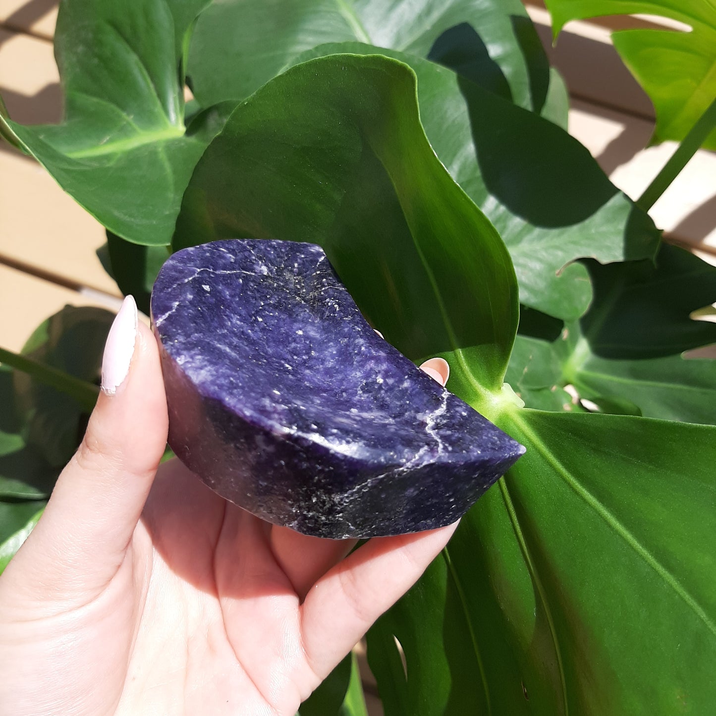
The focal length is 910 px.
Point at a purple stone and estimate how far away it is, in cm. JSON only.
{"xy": [309, 400], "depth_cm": 19.3}
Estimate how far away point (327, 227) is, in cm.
23.4
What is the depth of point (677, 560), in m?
0.20
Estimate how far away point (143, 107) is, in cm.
28.7
